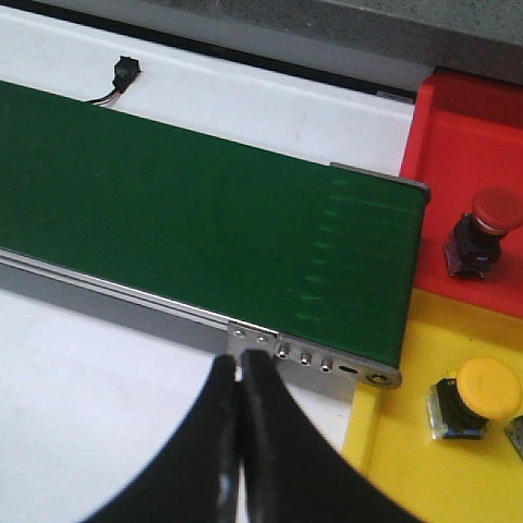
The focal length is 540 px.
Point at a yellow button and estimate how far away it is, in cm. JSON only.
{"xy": [489, 391], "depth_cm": 31.5}
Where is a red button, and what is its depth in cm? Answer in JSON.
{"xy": [499, 209], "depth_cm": 38.2}
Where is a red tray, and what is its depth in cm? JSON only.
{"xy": [483, 133], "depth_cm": 52.8}
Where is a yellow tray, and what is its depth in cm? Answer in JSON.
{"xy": [446, 479], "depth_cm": 35.6}
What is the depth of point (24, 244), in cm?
37.2
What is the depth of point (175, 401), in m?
0.385
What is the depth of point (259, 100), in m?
0.553
